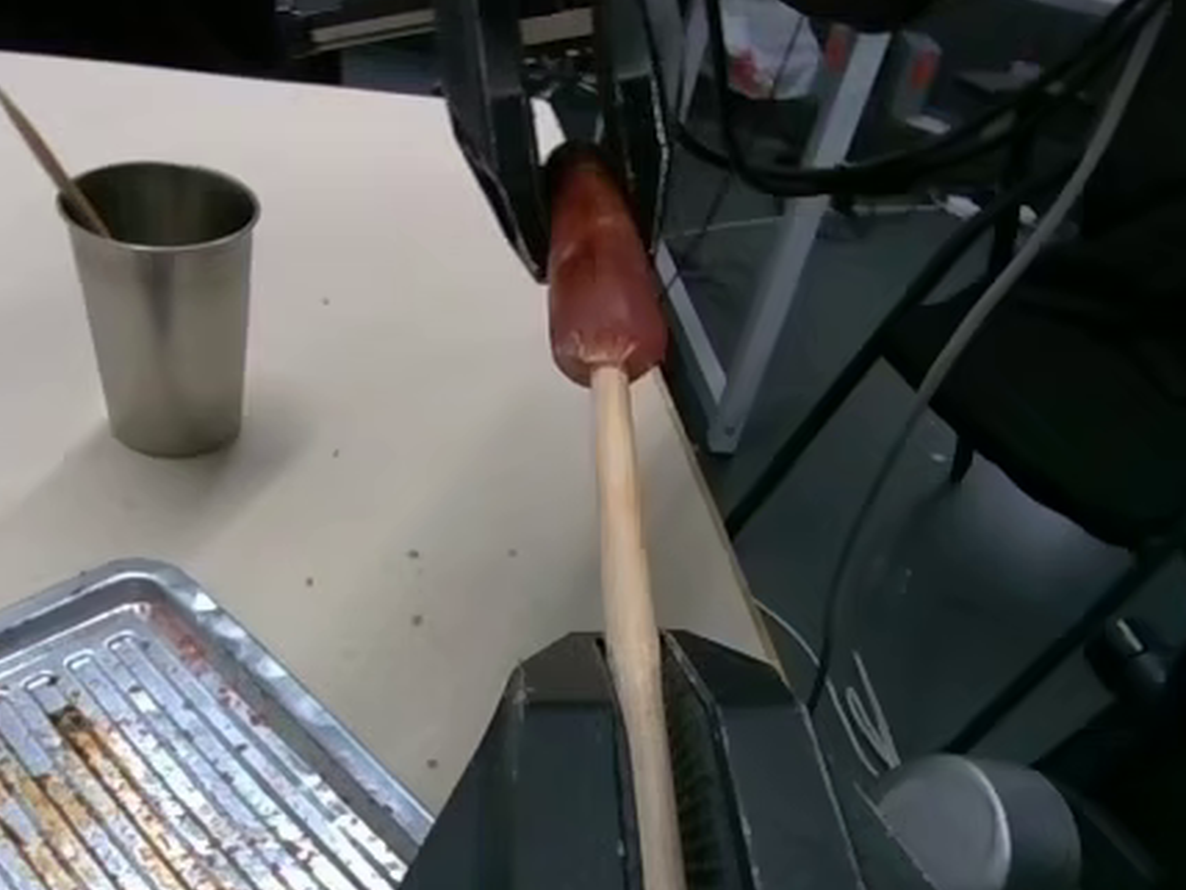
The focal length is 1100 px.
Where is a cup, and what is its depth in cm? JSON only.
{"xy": [167, 300], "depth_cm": 35.4}
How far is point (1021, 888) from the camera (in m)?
0.428
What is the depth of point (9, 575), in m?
0.327
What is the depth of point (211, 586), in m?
0.339
